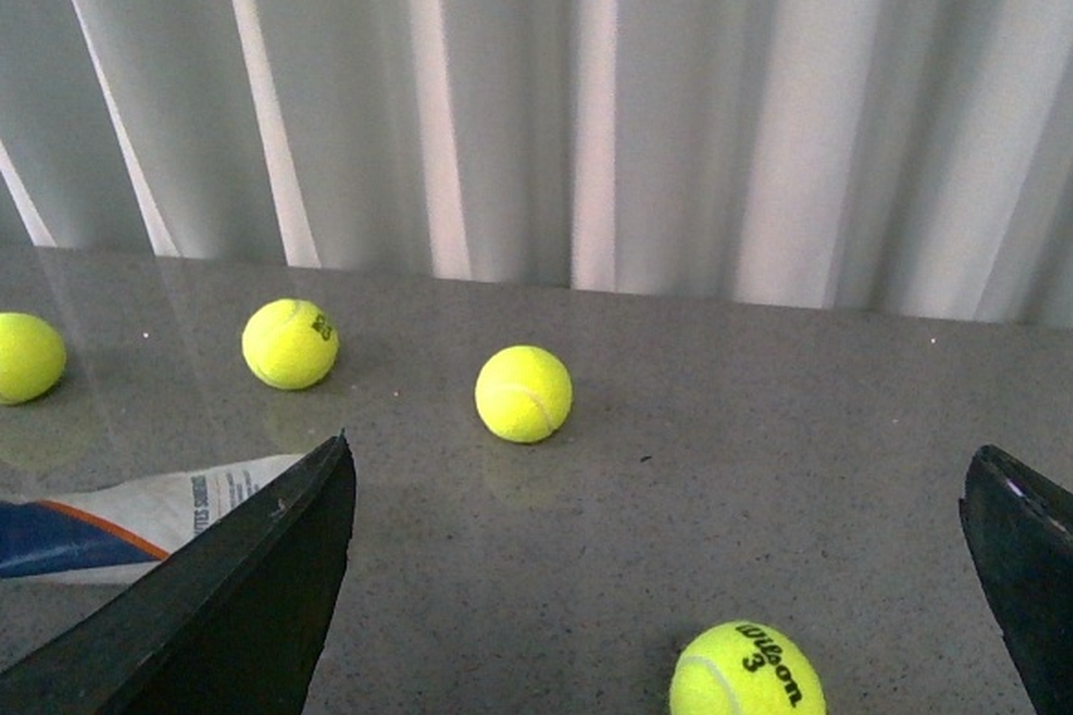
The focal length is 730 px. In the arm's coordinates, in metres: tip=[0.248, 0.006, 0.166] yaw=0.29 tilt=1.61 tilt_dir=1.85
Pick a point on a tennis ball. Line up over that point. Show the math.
Tennis ball: pixel (743, 675)
Where the gripper would land: below the picture
Gap right in the picture ≈ 0.054 m
Gap up in the picture ≈ 0.118 m
Picture right, in the arm's axes = (cos(yaw), sin(yaw)) = (cos(0.29), sin(0.29)) = (0.958, 0.286)
Picture up, in the arm's axes = (-sin(yaw), cos(yaw)) = (-0.286, 0.958)
Move = gap right * picture right + gap up * picture up = 0.054 * (0.958, 0.286) + 0.118 * (-0.286, 0.958) = (0.018, 0.128) m
Goal = tip + move = (0.248, 0.006) + (0.018, 0.128) = (0.266, 0.134) m
Length of the move = sqrt(0.018^2 + 0.128^2) = 0.129 m
Lined up before moving (within 0.02 m)? 0.129 >= 0.02, so no
